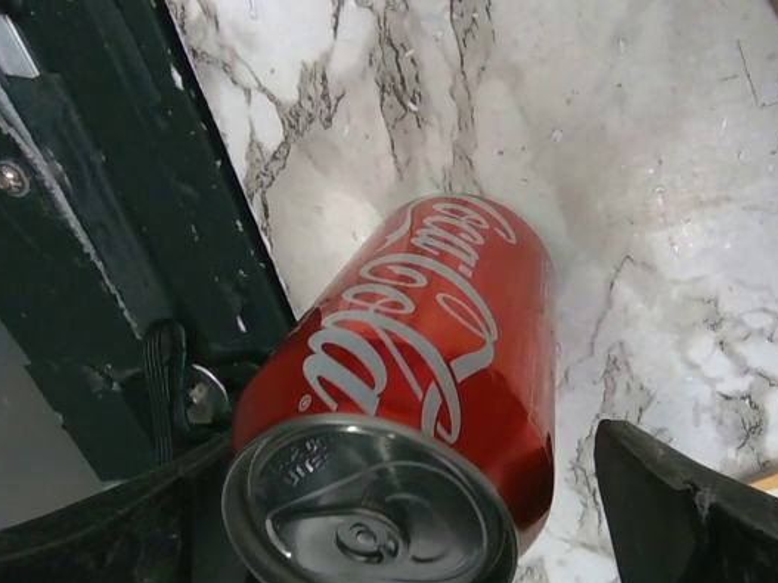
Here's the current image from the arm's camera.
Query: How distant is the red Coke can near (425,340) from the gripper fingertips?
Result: That's about 52 millimeters.
